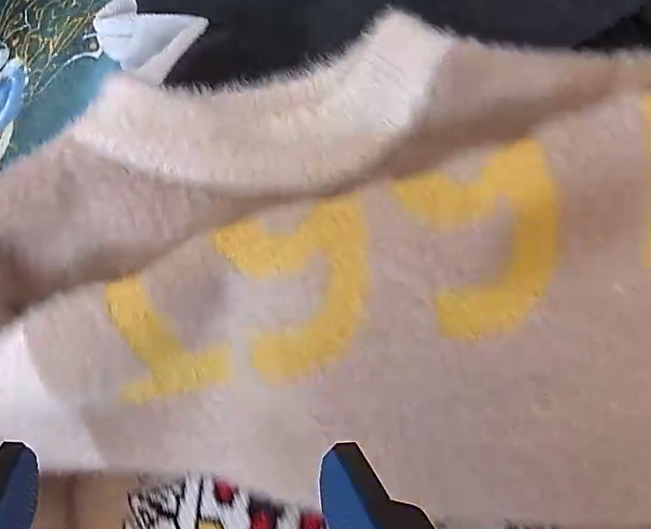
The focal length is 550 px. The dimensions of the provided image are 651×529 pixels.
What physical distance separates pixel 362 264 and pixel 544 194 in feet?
0.20

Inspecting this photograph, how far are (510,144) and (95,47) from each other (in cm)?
32.4

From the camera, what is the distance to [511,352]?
0.15 m

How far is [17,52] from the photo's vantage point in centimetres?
42.1

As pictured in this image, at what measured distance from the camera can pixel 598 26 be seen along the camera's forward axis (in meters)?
0.19

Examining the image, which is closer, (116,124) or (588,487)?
(588,487)

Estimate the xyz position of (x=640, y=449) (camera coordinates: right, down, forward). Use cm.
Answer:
(9.5, 4.8, 13.4)

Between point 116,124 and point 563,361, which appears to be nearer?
point 563,361

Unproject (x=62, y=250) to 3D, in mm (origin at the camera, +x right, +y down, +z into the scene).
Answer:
(-101, -6, 196)

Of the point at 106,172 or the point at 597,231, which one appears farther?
the point at 106,172

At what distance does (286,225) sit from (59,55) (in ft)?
1.03

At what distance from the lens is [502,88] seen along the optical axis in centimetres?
18.5

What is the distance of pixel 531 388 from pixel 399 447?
0.04 m

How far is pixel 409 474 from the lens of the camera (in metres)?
0.16

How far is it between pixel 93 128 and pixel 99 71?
0.19 metres

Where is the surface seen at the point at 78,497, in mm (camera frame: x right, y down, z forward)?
(-118, 116, 234)

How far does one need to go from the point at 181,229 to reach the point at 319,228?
0.05 meters

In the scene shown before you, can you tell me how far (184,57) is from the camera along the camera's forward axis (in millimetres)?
249

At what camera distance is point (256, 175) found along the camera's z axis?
0.676ft

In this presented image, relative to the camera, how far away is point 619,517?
0.13 meters

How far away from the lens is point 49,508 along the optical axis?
22.1 cm
